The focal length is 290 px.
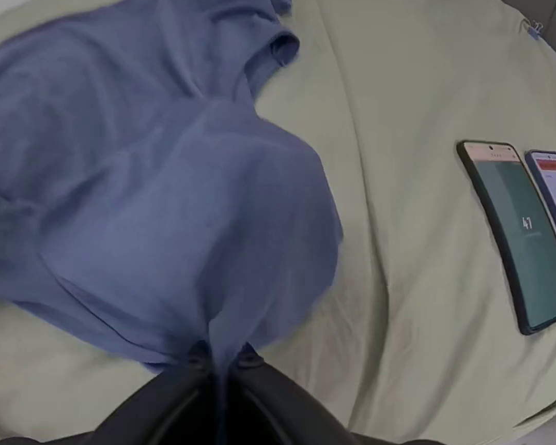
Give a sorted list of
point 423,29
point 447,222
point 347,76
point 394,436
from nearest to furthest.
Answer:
point 394,436, point 447,222, point 347,76, point 423,29

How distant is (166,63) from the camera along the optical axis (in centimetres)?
23.3

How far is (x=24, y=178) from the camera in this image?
0.559ft

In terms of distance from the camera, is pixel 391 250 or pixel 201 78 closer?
pixel 391 250

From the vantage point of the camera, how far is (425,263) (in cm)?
17.5

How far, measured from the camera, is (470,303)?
16.4cm

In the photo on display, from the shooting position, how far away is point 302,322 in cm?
15.5

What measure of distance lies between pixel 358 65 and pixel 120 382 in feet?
1.080

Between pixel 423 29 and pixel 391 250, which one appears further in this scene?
pixel 423 29

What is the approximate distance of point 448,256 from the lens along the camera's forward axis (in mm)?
178

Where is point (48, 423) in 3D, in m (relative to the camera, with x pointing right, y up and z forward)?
(-0.128, -0.122, 0.108)

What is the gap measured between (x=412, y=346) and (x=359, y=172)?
12.0 cm

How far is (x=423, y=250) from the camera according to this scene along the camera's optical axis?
17.8 cm

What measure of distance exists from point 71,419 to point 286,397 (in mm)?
140

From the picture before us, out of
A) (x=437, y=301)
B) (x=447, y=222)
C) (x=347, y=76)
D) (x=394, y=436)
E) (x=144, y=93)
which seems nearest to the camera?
(x=394, y=436)

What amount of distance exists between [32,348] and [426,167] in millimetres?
306

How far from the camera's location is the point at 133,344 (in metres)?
0.137

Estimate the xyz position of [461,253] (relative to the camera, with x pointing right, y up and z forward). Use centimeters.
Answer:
(12.7, -2.1, 17.9)

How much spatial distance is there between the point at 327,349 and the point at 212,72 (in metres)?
0.230

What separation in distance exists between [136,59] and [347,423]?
33.7 cm

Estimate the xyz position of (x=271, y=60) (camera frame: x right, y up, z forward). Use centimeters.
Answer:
(-0.1, 15.5, 25.5)

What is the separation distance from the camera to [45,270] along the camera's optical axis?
0.144m
